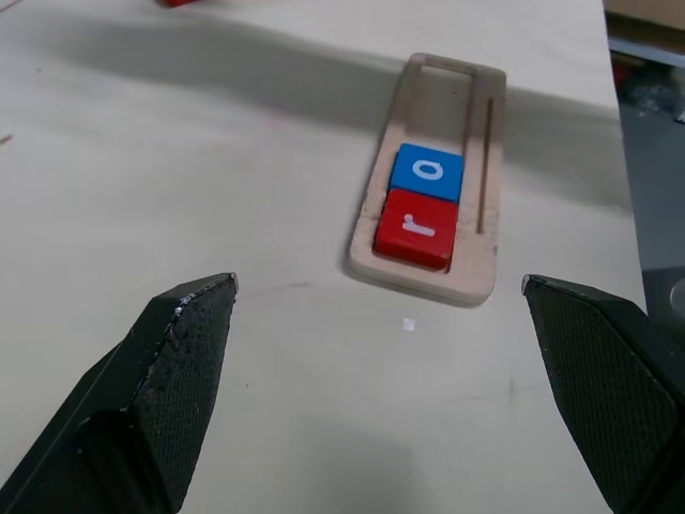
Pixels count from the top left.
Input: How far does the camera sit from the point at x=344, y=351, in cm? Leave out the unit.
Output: 15.1
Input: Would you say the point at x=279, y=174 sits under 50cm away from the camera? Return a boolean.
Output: true
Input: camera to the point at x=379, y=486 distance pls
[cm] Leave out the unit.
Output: 12.4
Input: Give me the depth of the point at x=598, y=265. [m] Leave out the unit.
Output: 0.176
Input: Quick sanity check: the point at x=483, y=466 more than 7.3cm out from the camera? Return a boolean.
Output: true
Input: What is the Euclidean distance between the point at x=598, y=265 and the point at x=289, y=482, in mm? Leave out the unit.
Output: 148
